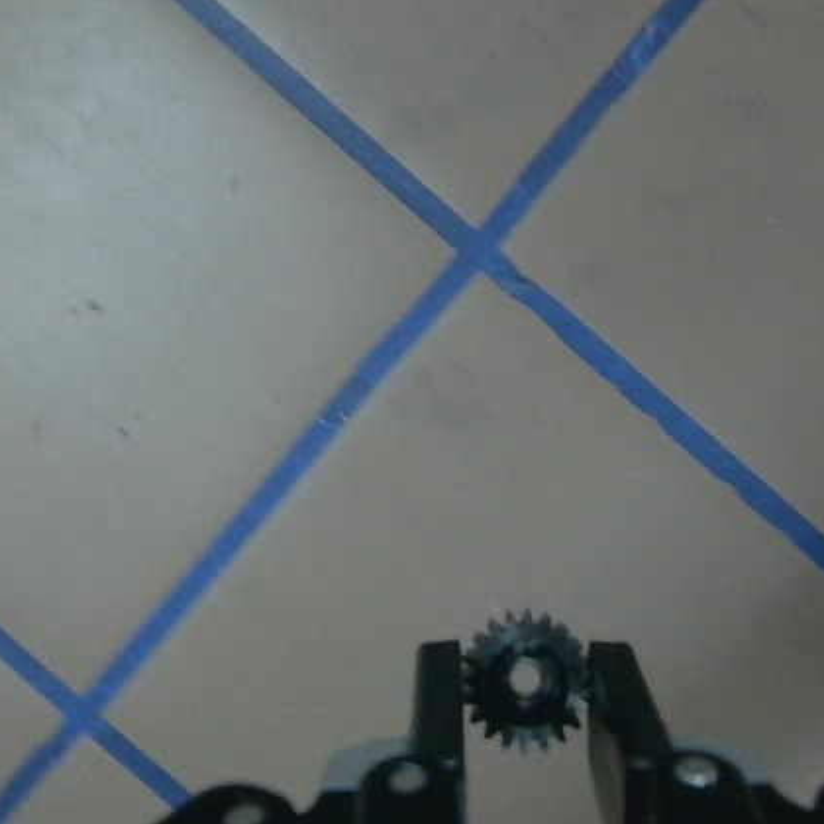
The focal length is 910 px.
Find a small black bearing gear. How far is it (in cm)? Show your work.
Location: (524, 666)
Endpoints: (523, 615), (529, 740)
Apparent size = √((529 − 523)² + (740 − 615)²) = 125 px
Actual size ≈ 2.1 cm
Distance = focal length × actual size ÷ apparent size = 910 × 2.1 ÷ 125 = 15.3 cm
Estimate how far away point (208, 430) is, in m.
0.344
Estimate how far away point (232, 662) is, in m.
0.355
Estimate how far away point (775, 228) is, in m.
0.316
